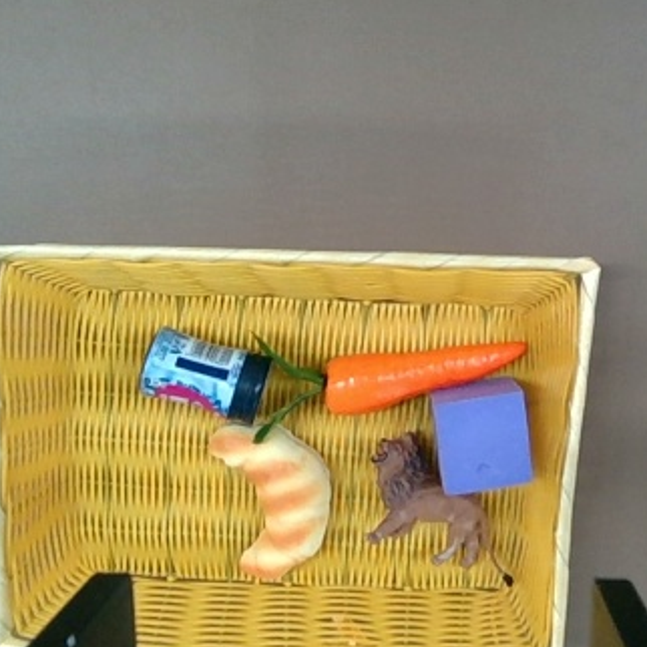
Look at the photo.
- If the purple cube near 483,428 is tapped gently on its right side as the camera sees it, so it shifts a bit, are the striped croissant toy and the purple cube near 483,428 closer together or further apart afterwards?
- Closer together.
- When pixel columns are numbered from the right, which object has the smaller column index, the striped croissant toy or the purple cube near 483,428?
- The purple cube.
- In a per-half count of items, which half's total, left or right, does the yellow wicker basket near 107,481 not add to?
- Right.
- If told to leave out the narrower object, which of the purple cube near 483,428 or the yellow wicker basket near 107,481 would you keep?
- The yellow wicker basket.
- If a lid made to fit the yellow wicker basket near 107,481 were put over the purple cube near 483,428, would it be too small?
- No.
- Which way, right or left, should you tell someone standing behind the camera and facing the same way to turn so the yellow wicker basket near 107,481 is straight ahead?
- Left.
